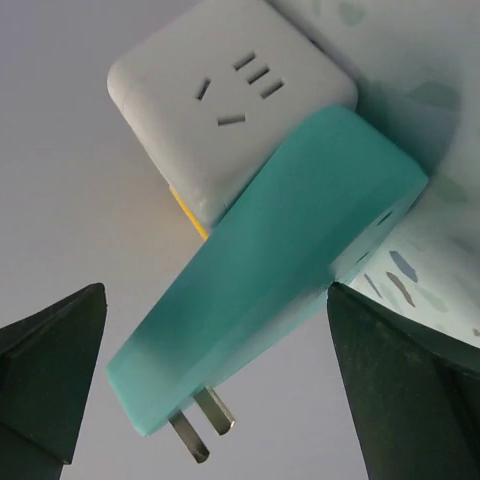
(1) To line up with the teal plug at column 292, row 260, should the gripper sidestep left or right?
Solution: Right.
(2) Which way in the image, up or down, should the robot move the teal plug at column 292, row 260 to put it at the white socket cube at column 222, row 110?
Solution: Up.
